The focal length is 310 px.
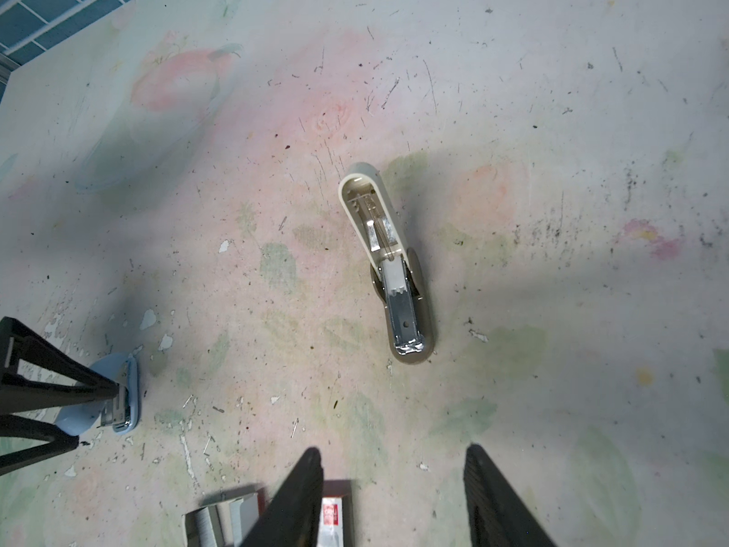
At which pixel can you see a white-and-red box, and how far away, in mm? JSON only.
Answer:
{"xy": [335, 518], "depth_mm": 174}

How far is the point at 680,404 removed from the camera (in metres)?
0.134

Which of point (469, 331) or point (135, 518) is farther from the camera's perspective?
point (135, 518)

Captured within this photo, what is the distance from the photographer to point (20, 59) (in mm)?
642

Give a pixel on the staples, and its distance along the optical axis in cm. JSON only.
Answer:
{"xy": [202, 523], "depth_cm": 21.7}

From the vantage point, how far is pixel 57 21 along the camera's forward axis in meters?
0.579

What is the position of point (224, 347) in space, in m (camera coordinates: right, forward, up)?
(-0.112, 0.257, -0.057)

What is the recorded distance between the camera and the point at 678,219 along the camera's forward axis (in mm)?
152

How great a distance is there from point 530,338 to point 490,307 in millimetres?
27

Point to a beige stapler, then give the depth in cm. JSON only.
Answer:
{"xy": [388, 265], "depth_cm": 19.2}

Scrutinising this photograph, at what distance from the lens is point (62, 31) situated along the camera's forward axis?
59.4cm

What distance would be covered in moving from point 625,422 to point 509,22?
259 mm

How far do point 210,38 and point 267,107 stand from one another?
0.154 metres

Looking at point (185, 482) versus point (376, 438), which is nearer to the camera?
point (376, 438)

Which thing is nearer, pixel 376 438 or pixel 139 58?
pixel 376 438

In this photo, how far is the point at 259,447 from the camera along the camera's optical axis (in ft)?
0.726

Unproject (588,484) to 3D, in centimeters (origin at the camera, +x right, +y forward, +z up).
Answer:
(11.2, 14.0, -9.8)

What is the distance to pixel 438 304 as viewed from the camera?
194 mm

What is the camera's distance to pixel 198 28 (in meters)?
0.401

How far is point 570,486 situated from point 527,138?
0.191 meters
